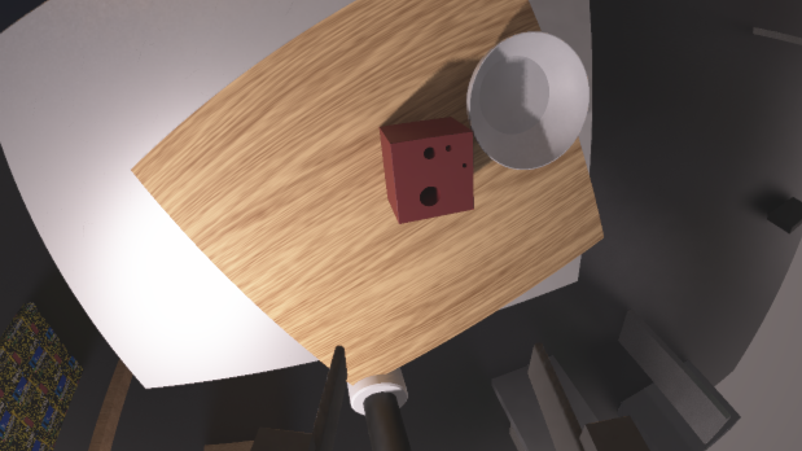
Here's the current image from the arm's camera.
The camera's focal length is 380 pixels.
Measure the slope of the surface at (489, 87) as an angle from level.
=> 1°
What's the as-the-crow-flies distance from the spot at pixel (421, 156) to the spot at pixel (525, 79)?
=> 151 mm
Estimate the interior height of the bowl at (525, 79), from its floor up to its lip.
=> 38 mm
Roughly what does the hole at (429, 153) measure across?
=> 11 mm
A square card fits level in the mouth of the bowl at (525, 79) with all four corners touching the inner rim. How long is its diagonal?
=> 138 mm
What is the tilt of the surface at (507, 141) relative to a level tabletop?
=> 41°
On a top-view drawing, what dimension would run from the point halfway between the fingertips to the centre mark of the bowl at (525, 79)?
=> 175 mm
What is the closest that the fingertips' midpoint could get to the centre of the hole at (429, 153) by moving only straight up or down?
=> 61 mm
